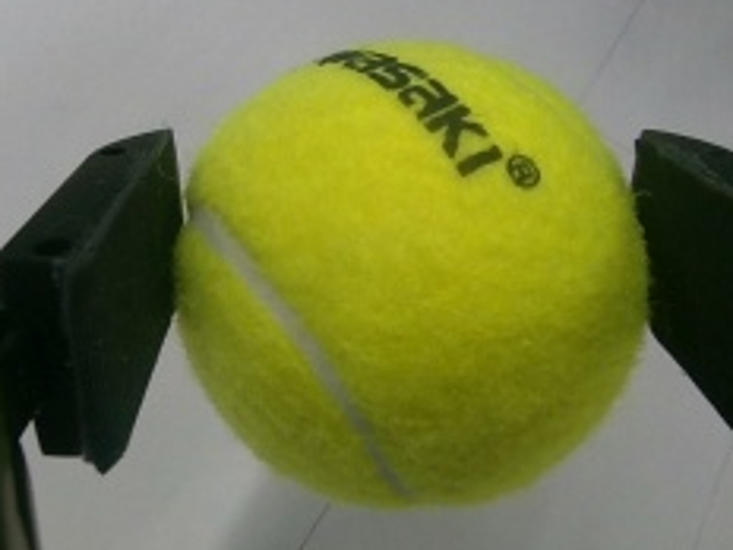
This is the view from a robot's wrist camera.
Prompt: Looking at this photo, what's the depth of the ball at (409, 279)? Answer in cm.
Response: Roughly 6.6 centimetres.

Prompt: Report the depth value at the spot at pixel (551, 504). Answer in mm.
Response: About 195 millimetres.

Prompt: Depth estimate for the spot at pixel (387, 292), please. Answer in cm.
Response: Its depth is about 6.7 centimetres.

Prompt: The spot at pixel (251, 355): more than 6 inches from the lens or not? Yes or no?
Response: no

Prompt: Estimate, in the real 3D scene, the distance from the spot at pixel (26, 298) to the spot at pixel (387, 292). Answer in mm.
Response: About 39 millimetres.

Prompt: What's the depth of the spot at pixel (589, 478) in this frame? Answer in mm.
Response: Close to 200 millimetres.

